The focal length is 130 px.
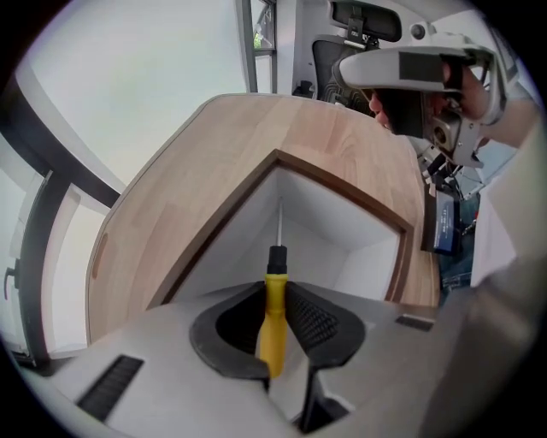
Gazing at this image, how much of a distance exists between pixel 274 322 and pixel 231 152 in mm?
272

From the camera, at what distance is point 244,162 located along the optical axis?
0.218 m

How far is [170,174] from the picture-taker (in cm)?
21.5

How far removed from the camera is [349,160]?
22.4 centimetres

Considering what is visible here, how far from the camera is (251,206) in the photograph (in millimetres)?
102

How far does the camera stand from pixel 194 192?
0.638 ft

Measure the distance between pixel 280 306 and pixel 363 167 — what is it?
276 mm

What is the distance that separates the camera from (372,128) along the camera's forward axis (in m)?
0.287

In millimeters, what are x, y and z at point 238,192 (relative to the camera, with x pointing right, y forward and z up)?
(-23, 82, 17)

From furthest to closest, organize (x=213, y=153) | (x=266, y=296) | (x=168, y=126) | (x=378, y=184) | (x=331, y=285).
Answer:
(x=168, y=126) > (x=213, y=153) > (x=378, y=184) > (x=331, y=285) > (x=266, y=296)

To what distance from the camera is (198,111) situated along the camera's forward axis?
1.103 ft

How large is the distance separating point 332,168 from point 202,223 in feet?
0.772

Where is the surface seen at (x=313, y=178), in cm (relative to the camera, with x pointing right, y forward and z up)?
(2.8, 8.9, 2.9)

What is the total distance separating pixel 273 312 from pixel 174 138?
44.9 centimetres

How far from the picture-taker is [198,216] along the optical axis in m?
0.178

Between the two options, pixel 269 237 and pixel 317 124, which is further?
pixel 317 124

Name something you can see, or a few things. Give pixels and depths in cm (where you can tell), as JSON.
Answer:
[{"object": "screwdriver", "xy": [273, 326]}, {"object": "box", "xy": [342, 184], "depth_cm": 8.3}]

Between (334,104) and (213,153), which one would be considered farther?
(334,104)
